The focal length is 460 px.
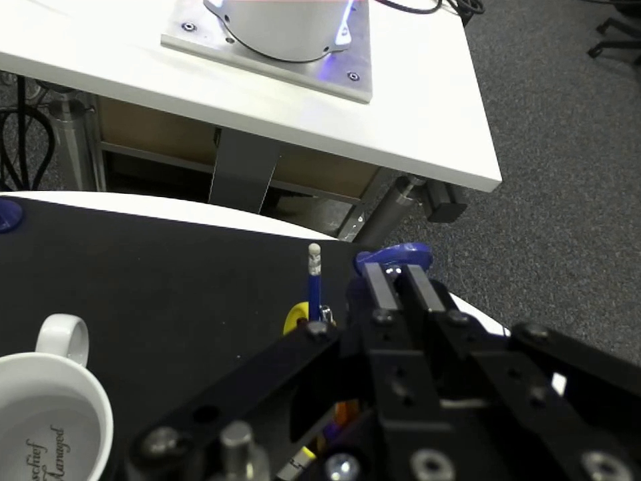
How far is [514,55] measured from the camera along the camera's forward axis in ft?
7.76

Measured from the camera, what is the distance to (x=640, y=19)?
9.998 feet

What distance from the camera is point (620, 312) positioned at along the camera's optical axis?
5.317 ft

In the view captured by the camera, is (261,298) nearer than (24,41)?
Yes

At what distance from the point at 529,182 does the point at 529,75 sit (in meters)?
0.77

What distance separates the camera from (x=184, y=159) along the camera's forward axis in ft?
2.64

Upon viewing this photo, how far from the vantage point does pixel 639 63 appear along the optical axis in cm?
272.9

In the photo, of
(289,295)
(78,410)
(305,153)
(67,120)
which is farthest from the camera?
(305,153)

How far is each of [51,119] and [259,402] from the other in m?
0.54

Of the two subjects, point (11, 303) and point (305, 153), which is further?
point (305, 153)

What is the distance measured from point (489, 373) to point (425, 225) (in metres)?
1.49

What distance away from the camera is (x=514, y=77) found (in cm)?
224.9

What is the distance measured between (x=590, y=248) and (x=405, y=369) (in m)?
1.93

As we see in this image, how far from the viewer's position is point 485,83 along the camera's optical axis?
2138mm

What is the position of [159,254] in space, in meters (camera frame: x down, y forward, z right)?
(0.012, 0.398, -0.142)

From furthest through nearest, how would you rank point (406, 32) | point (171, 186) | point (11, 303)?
point (171, 186) > point (406, 32) > point (11, 303)

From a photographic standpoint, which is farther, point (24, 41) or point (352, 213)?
point (352, 213)

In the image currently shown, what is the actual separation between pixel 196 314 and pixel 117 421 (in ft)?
0.32

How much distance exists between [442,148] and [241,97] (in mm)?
250

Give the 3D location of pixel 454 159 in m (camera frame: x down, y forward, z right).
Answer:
(-0.099, 0.564, 0.163)

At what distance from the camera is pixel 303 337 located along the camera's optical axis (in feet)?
0.39

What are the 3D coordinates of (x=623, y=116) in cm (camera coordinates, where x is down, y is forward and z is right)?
(-62.7, 236.9, 152.9)

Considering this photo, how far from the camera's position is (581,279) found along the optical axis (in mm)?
1646
